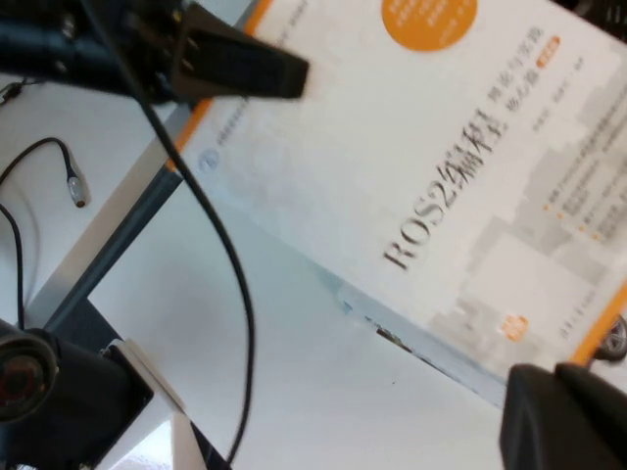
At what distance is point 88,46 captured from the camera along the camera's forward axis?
0.276m

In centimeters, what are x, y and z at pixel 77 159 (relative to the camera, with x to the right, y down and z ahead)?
(-30.0, -11.4, 76.9)

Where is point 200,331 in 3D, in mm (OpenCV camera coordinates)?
(-101, 76, 542)

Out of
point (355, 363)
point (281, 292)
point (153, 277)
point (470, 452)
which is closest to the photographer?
point (470, 452)

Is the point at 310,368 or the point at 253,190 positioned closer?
the point at 253,190

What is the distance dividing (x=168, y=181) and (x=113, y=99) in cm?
17.5

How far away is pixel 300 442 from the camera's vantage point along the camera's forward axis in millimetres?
443

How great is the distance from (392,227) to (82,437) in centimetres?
30.9

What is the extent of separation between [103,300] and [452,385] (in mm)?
385

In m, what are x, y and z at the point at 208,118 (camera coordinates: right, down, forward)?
(-0.053, -0.066, 0.304)

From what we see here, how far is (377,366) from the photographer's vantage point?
441 mm

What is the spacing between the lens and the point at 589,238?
1.003ft

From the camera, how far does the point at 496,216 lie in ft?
1.039

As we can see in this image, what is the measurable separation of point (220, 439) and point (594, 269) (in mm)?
313

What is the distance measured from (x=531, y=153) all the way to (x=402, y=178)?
6.9 cm

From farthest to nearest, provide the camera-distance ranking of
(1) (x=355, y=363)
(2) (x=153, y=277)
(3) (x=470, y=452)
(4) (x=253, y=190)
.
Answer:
(2) (x=153, y=277), (1) (x=355, y=363), (3) (x=470, y=452), (4) (x=253, y=190)

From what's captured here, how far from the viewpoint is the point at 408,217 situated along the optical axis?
0.325 meters

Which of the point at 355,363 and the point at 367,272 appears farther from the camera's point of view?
the point at 355,363

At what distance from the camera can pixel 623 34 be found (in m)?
0.415

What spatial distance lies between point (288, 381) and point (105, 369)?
15.6cm

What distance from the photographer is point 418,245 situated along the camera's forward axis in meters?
0.322

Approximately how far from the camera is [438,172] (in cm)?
32.5
